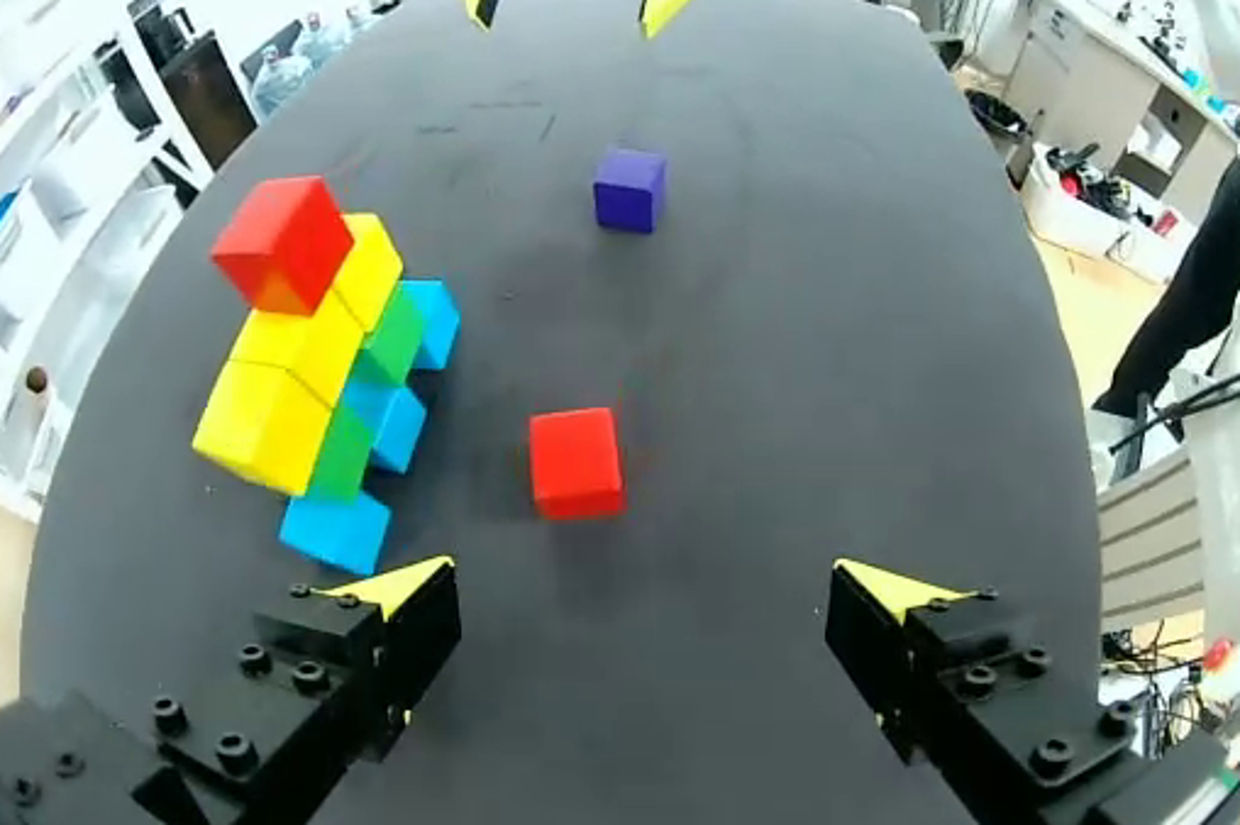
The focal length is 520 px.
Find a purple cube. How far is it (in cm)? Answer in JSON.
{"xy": [630, 179], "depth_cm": 24.1}
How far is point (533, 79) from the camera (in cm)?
35.7
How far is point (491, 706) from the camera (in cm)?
15.5
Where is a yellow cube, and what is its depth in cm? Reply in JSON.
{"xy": [262, 423], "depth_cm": 11.4}
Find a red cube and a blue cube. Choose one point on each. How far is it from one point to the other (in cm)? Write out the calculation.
Red cube: at (577, 467), depth ≈ 17.0 cm
Blue cube: at (338, 533), depth ≈ 15.7 cm
Offset in the image plane ≈ 9.2 cm
Depth offset = 17.0 − 15.7 = 1.3 cm
Distance = √(offset in the image plane² + depth offset²) = √(9.2² + 1.3²) = 9.3 cm
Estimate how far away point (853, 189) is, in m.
0.284
